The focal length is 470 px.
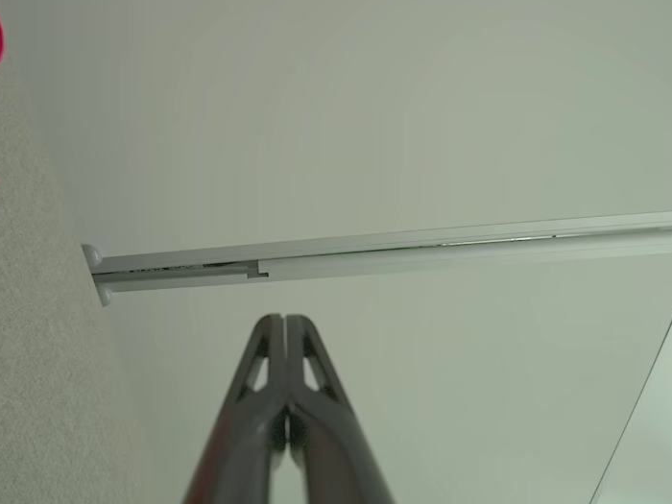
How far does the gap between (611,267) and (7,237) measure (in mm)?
907

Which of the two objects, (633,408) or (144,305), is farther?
(633,408)

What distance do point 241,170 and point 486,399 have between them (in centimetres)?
67.2

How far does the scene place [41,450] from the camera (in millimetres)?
250

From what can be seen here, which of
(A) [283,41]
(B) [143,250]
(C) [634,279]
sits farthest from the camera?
(C) [634,279]

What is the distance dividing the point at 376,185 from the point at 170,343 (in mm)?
440

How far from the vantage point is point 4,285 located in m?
0.239

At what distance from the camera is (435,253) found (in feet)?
2.596

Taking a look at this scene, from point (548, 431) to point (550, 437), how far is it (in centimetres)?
2.2

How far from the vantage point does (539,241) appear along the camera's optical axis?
80.7 centimetres

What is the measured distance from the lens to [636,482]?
1.186 meters

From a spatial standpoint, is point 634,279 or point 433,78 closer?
point 433,78

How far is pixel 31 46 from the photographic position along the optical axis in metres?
0.569

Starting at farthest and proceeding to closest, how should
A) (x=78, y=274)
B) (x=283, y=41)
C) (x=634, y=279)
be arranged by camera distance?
(x=634, y=279)
(x=283, y=41)
(x=78, y=274)

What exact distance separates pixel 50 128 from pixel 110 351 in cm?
37.5

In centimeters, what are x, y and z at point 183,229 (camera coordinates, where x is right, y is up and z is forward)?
(-23.4, 3.4, 70.8)

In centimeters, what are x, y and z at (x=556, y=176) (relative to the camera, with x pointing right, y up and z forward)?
(33.6, 11.5, 76.6)

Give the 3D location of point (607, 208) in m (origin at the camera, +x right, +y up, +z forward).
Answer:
(0.438, 0.069, 0.808)

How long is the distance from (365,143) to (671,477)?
1.206m

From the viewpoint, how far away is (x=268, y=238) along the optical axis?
2.417 feet

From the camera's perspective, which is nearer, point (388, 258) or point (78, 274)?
point (78, 274)

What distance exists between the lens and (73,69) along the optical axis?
0.590 m

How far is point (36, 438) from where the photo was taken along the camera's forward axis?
24.6cm
